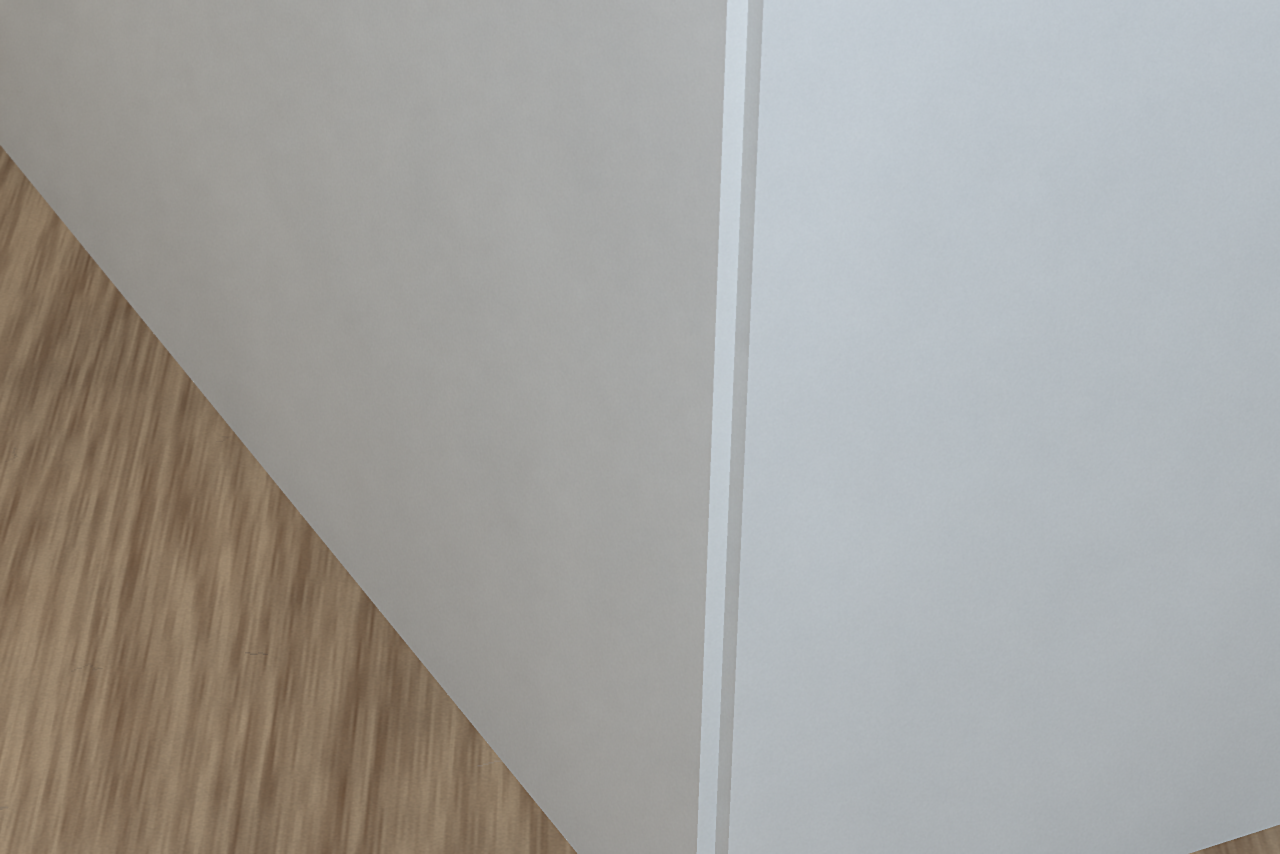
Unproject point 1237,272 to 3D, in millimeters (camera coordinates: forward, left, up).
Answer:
(566, -99, 25)

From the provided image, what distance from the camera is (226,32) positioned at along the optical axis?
2.300 ft

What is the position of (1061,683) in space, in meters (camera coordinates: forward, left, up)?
(0.591, -0.073, -0.044)

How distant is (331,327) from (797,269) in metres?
0.182

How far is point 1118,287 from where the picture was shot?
0.555 metres

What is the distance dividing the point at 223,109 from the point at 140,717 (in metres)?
0.134

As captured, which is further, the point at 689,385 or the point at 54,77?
the point at 54,77

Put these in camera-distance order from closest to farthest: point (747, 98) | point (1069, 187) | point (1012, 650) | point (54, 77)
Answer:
point (747, 98)
point (1069, 187)
point (1012, 650)
point (54, 77)

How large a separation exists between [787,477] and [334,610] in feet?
0.580

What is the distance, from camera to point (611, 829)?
607 mm

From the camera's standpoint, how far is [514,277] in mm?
593

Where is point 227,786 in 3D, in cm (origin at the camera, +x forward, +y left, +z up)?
(64.0, 7.7, -6.7)

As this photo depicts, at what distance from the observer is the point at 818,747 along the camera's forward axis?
1.873 feet

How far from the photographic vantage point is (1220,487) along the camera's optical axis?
1.927 feet

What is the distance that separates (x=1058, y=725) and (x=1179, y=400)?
2.49 inches

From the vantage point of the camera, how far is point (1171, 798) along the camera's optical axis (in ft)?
2.030

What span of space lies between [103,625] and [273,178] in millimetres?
96

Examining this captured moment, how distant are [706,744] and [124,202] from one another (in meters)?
0.281

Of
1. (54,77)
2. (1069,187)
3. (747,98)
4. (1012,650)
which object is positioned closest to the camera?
(747,98)

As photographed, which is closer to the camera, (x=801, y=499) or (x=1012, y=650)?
(x=801, y=499)

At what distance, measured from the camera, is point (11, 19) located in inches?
33.22

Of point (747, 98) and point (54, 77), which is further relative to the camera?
point (54, 77)

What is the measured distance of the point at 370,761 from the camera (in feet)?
2.125
